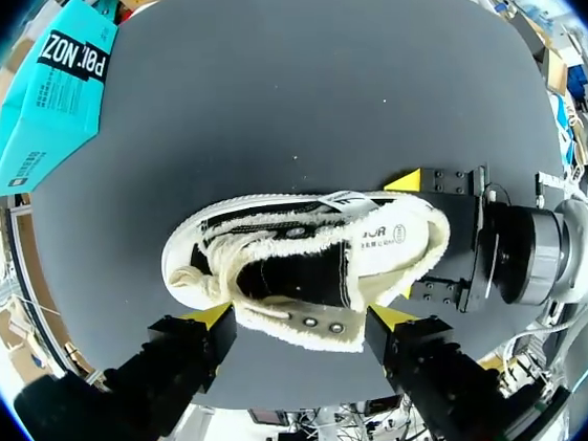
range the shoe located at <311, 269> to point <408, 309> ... 16.9 centimetres
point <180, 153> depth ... 20.3 centimetres
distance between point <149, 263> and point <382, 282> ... 25.3 centimetres
